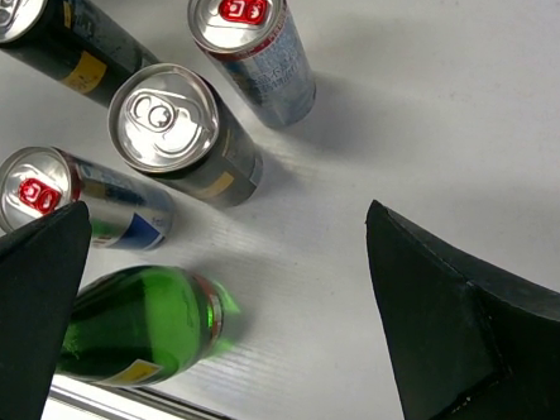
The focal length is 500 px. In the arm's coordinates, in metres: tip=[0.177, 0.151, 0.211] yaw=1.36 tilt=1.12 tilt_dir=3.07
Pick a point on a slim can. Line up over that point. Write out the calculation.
Slim can: pixel (239, 18)
Where the gripper would land: (322, 248)
Error right in the picture ≈ -0.020 m
Error up in the picture ≈ 0.109 m
Picture right, in the arm's axes = (cos(yaw), sin(yaw)) = (cos(1.36), sin(1.36)) = (0.209, 0.978)
Picture up, in the arm's axes = (-sin(yaw), cos(yaw)) = (-0.978, 0.209)
Move = error right · picture right + error up · picture up = -0.020 · (0.209, 0.978) + 0.109 · (-0.978, 0.209) = (-0.111, 0.003) m
Goal = tip + move = (0.177, 0.151) + (-0.111, 0.003) = (0.066, 0.154) m
Length of the move = √((-0.111)² + 0.003²) = 0.111 m
Already lined up (within 0.02 m)? 0.111 ≥ 0.02, so no
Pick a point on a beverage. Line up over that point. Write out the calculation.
Beverage: pixel (28, 12)
Where the gripper would land: (322, 248)
Error right in the picture ≈ -0.138 m
Error up in the picture ≈ 0.124 m
Picture right, in the arm's axes = (cos(yaw), sin(yaw)) = (cos(1.36), sin(1.36)) = (0.209, 0.978)
Picture up, in the arm's axes = (-sin(yaw), cos(yaw)) = (-0.978, 0.209)
Move = error right · picture right + error up · picture up = -0.138 · (0.209, 0.978) + 0.124 · (-0.978, 0.209) = (-0.150, -0.109) m
Goal = tip + move = (0.177, 0.151) + (-0.150, -0.109) = (0.027, 0.042) m
Length of the move = √((-0.150)² + (-0.109)²) = 0.185 m
Already lined up (within 0.02 m)? 0.185 ≥ 0.02, so no
